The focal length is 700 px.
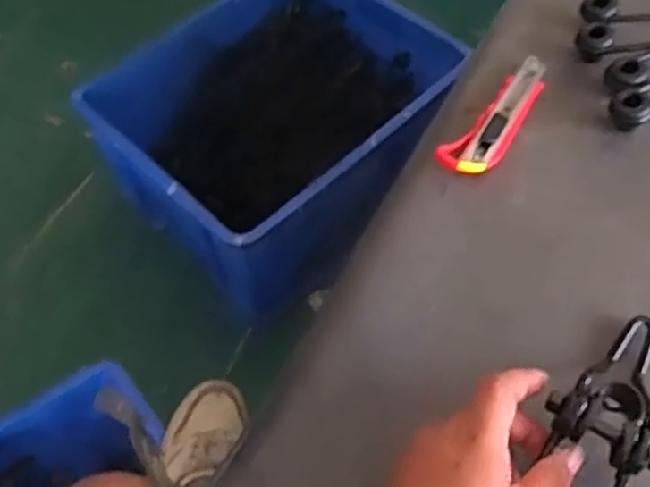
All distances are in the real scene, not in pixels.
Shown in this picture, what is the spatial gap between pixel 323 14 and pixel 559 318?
1.19 m

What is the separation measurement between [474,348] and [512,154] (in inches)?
7.15

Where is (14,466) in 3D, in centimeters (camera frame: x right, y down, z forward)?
(-40.3, 28.8, 95.7)

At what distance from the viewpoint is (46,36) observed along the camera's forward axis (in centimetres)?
191.6

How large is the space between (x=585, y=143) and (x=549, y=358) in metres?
0.20

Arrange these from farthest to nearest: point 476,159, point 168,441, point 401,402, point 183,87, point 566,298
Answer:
point 183,87 → point 168,441 → point 476,159 → point 566,298 → point 401,402

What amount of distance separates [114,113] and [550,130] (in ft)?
2.96

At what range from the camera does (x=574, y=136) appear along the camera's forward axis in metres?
0.59

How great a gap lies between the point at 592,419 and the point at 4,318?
4.015 ft

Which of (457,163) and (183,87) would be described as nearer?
(457,163)

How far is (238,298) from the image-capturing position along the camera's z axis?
1165 mm

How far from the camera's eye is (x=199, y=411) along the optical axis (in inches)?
36.16

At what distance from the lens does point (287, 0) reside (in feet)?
4.79

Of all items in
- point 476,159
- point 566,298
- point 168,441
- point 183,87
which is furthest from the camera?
point 183,87

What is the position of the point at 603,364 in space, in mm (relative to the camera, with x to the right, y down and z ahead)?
(195, 83, 487)

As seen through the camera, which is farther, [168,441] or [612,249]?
[168,441]

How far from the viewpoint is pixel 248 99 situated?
1391 millimetres

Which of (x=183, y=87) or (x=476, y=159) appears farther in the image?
(x=183, y=87)

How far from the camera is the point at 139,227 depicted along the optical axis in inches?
58.18

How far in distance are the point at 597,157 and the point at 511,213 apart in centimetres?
9.8

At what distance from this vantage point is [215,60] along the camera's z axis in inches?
53.10

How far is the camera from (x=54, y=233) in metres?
1.41

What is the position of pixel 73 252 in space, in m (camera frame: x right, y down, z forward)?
(-0.499, 0.014, 1.433)
